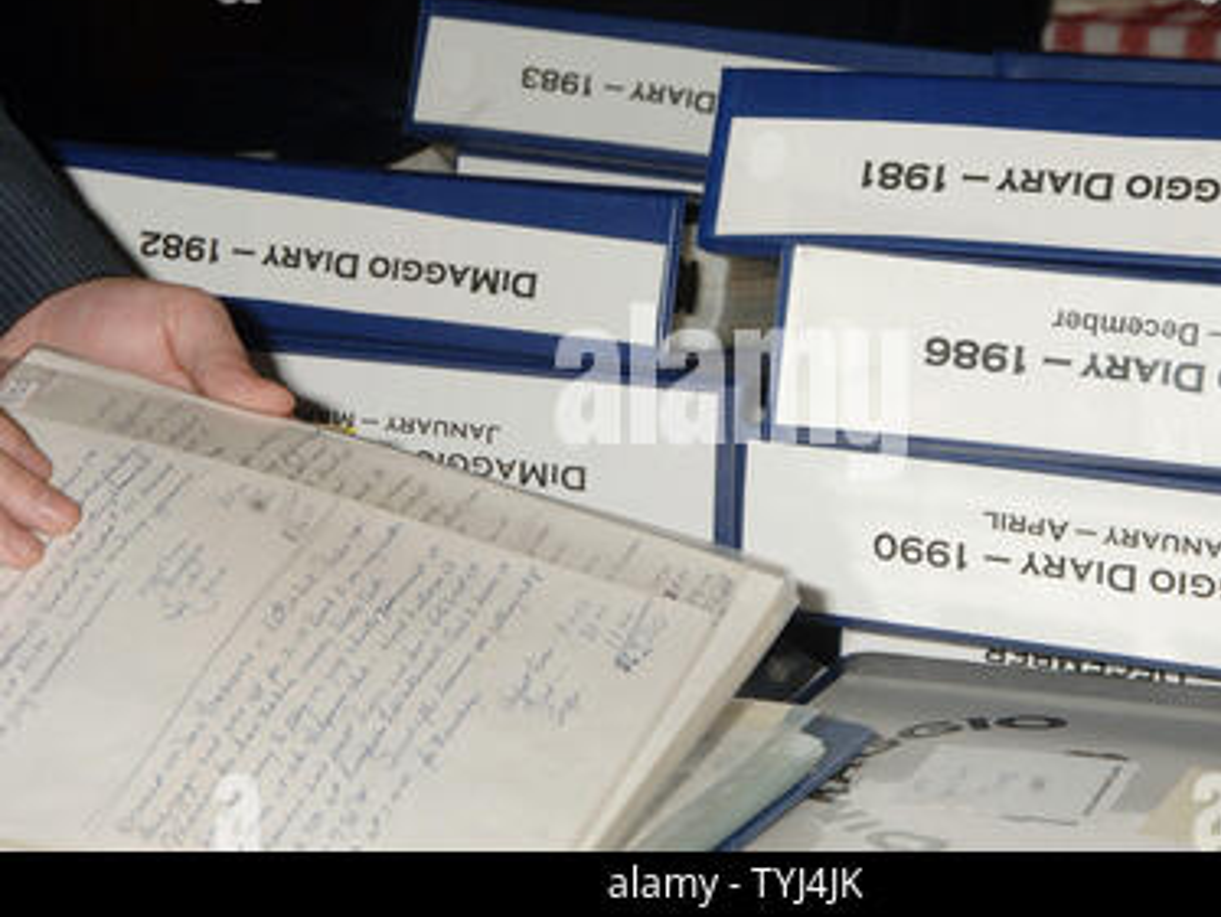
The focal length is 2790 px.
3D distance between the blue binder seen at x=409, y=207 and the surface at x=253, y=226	8 centimetres.
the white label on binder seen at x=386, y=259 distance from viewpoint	127 centimetres.
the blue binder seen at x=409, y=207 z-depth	127 centimetres.
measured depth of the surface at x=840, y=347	115 centimetres.
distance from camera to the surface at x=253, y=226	129 centimetres.
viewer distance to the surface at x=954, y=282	113 centimetres.
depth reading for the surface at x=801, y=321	116 centimetres.
